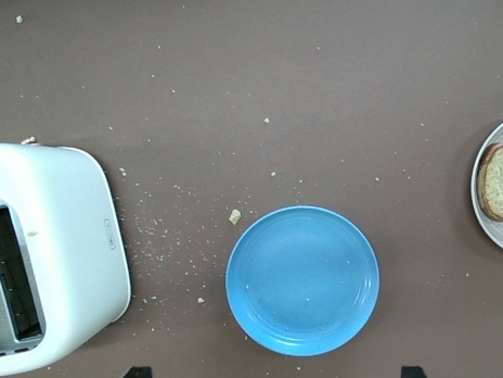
In the real world, how wide is the blue plate?

Best guess: 0.197 m.

Quick check: how far is the white toaster seen at (35, 205) from the blue plate seen at (302, 271)?

My estimate is 0.312 m.

Please report the distance between the lens and the blue plate.

I'd say 0.558 m.

Could you estimate how far the white toaster is from the camera?

Close to 0.386 m.

